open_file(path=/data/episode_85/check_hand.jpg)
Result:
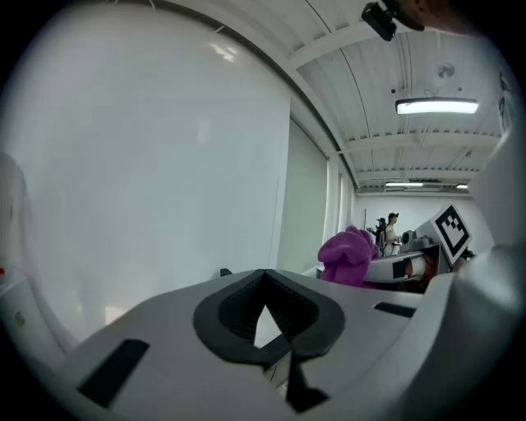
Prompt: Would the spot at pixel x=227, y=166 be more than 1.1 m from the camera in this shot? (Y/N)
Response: N

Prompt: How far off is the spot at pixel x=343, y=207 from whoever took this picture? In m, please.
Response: 2.879

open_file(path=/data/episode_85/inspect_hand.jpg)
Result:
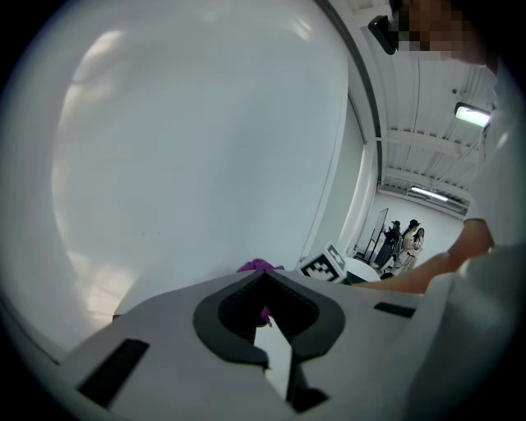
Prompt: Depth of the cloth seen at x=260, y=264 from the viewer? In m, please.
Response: 0.281

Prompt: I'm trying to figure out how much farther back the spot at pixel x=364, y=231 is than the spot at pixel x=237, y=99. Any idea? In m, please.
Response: 3.159

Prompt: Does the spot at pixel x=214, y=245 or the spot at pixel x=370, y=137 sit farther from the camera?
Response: spot at pixel x=370, y=137

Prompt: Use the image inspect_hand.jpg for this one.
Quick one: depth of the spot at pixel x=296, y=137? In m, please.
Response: 0.381

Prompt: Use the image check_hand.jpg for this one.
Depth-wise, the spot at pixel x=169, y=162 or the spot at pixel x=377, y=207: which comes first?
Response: spot at pixel x=169, y=162

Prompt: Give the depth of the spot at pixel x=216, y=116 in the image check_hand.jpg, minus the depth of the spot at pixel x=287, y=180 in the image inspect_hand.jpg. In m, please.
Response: 0.184

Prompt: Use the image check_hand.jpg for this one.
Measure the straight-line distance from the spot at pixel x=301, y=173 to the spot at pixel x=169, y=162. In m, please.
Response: 1.556

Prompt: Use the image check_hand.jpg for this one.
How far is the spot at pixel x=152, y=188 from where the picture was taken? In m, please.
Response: 0.420

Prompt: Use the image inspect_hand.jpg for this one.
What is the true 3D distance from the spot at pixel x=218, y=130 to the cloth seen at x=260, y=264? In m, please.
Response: 0.319

